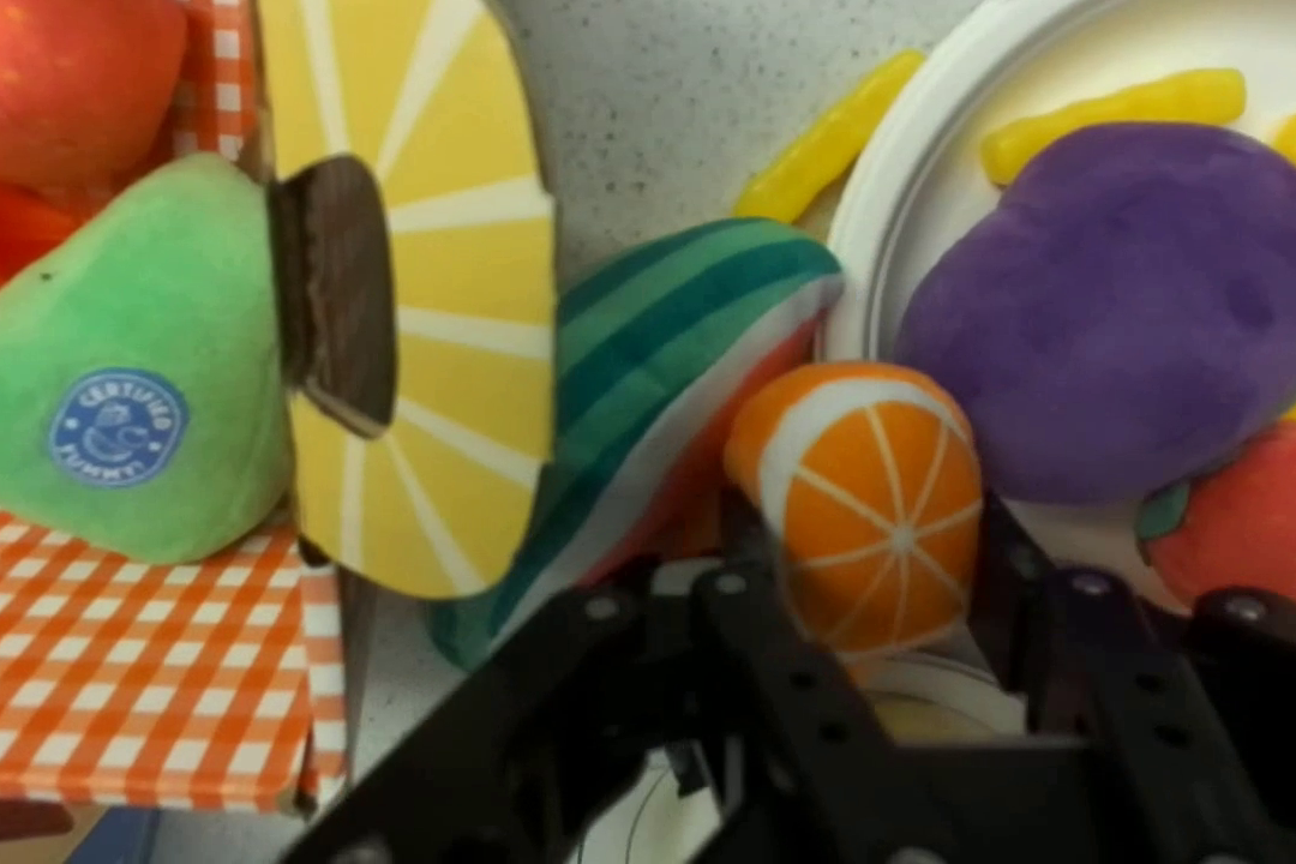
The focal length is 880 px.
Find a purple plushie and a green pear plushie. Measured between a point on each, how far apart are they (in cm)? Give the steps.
Purple plushie: at (1122, 322), depth: about 15.6 cm
Green pear plushie: at (109, 421), depth: about 15.7 cm
Offset in the image plane: about 18.1 cm
Depth offset = 15.7 - 15.6 = 0.1 cm
Distance = sqrt(offset in the image plane^2 + depth offset^2) = sqrt(18.1^2 + 0.1^2) = 18.1 cm
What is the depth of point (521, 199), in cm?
9.4
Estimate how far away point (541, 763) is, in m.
0.097
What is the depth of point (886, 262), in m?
0.196
